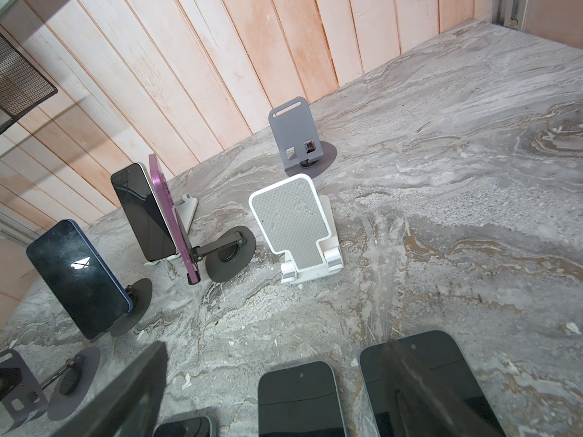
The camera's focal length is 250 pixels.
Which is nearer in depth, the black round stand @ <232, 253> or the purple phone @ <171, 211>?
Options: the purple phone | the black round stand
the purple phone
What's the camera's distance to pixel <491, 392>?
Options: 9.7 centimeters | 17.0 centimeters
17.0 centimeters
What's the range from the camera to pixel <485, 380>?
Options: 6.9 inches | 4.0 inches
6.9 inches
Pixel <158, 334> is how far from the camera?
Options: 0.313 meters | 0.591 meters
0.313 meters
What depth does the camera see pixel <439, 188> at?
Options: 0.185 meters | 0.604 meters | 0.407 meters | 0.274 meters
0.274 meters
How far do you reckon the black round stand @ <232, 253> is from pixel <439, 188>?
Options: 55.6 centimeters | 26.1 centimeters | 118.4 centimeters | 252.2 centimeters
26.1 centimeters
